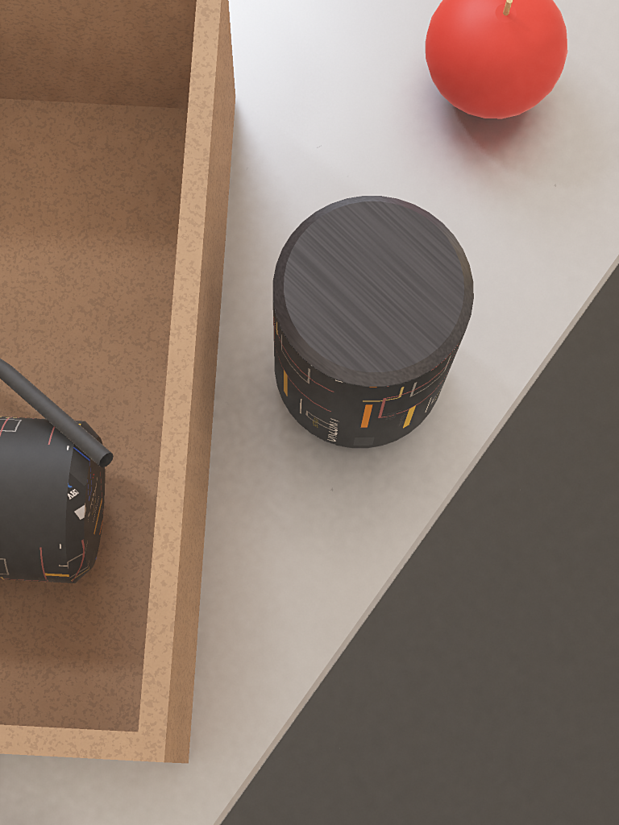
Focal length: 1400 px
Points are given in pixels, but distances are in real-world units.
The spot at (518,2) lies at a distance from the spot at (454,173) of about 8 cm.
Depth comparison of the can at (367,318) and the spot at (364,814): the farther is the spot at (364,814).
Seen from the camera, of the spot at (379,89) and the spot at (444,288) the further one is the spot at (379,89).
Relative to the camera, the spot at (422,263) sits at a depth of 51 cm.
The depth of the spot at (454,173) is 64 cm.
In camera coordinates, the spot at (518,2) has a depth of 60 cm.
